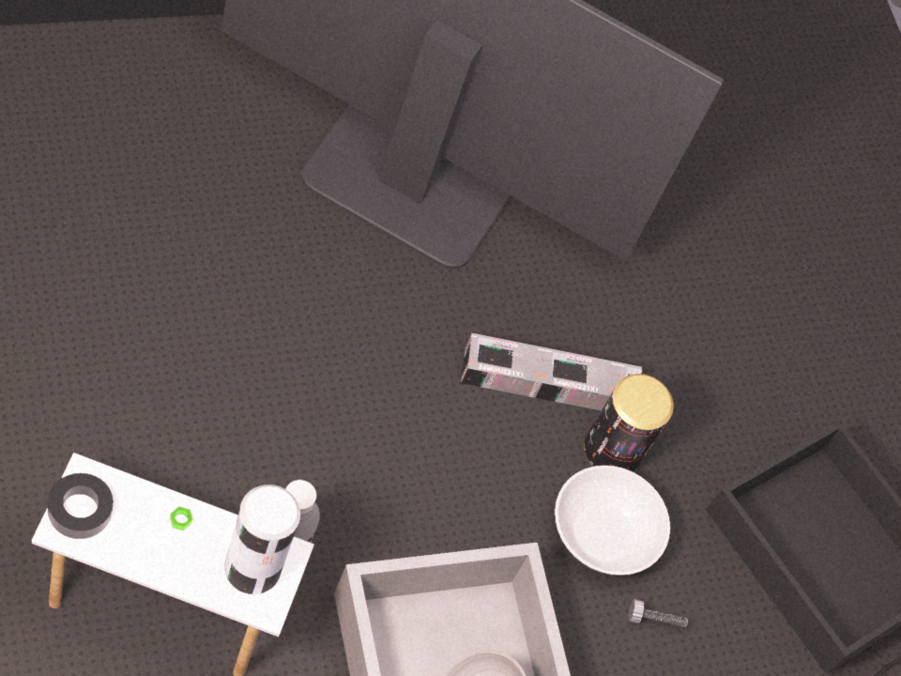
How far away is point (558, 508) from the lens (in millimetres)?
2052

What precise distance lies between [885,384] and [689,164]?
355 millimetres

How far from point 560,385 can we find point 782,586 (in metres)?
0.319

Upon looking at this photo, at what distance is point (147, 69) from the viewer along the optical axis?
2.265m

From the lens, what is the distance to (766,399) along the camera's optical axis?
2.218 m

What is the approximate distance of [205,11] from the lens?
3224 mm

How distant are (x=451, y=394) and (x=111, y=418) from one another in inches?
14.58

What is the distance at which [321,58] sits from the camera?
2.171m

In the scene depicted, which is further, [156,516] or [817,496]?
[817,496]

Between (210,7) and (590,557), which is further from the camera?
(210,7)

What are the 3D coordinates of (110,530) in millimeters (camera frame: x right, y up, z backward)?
(-316, -179, -1808)

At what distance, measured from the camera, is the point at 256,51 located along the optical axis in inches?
87.28

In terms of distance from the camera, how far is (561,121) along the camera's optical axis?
2.057m

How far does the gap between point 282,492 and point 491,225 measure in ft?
2.050

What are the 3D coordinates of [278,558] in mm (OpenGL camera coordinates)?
(-154, -196, -1740)

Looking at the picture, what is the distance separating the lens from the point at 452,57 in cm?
202.2

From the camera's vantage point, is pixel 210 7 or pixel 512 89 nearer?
pixel 512 89
